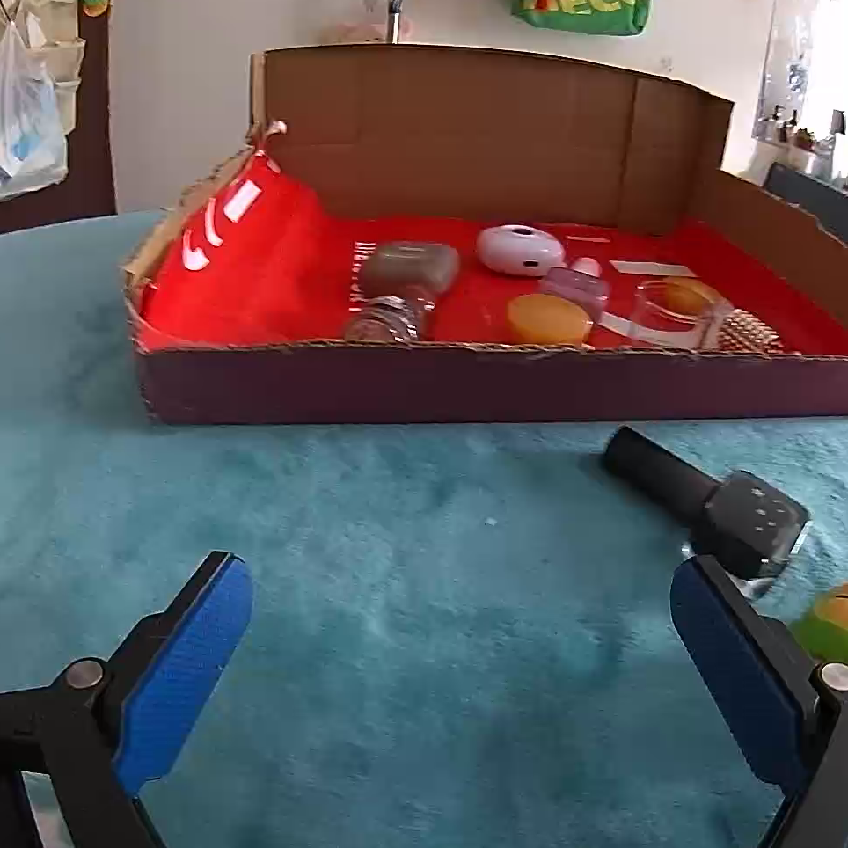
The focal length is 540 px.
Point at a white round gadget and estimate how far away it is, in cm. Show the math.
Position in the image: (514, 250)
Endpoints: (476, 247), (564, 253)
Span in pixels = √((564 - 476)² + (253 - 247)²) = 88 px
True span ≈ 5.3 cm
Distance from the camera = focal length × true span / span in pixels = 540 × 5.3 / 88 = 32.5 cm
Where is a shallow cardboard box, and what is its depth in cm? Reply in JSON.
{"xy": [391, 130], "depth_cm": 36.1}
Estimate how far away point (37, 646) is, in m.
0.10
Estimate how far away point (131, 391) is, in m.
0.20
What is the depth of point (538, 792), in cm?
9.8
